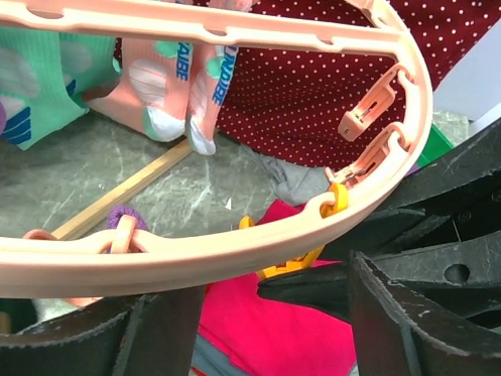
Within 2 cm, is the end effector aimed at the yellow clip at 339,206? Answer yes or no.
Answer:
No.
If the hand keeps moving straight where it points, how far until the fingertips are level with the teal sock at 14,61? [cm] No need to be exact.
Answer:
27 cm.
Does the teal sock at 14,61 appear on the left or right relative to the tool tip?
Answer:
Left.
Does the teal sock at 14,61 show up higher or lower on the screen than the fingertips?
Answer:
Higher.
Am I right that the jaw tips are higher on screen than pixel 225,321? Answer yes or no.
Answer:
Yes.
